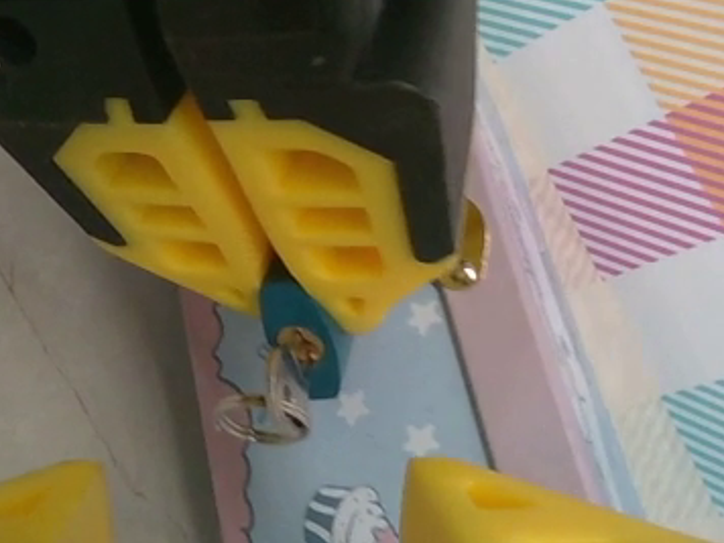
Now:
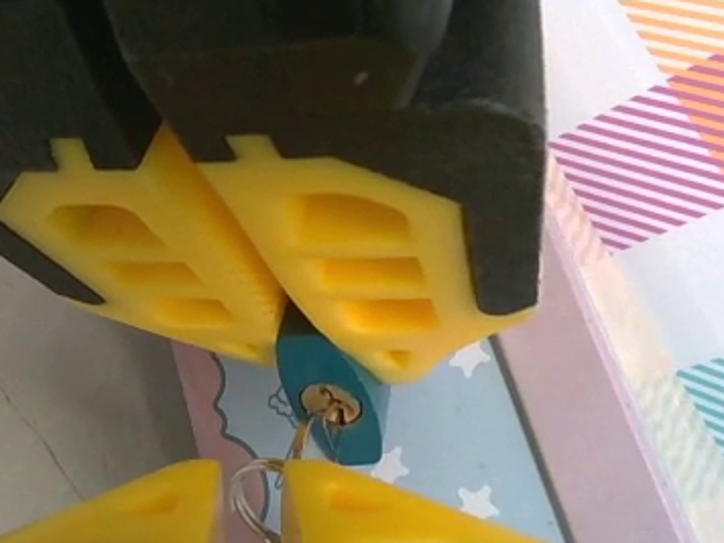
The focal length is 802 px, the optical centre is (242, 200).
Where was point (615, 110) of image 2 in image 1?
[614, 142]
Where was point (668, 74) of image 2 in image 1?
[666, 110]
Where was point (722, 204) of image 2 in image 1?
[712, 236]
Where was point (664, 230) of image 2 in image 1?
[654, 259]
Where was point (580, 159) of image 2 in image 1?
[579, 187]
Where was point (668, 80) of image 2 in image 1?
[666, 115]
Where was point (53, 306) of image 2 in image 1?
[84, 270]
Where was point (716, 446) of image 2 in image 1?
[696, 470]
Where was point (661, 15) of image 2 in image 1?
[662, 53]
